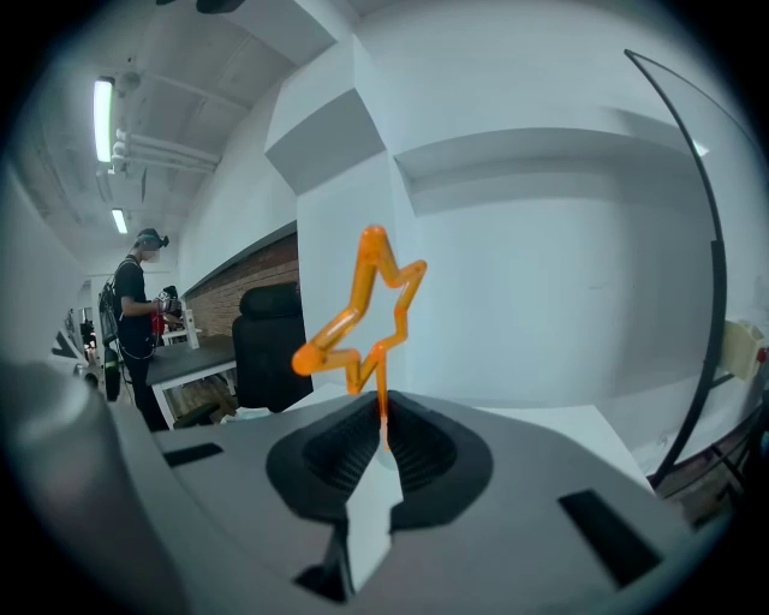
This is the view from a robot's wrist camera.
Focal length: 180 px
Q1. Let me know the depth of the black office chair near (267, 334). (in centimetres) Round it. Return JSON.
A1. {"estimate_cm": 77}

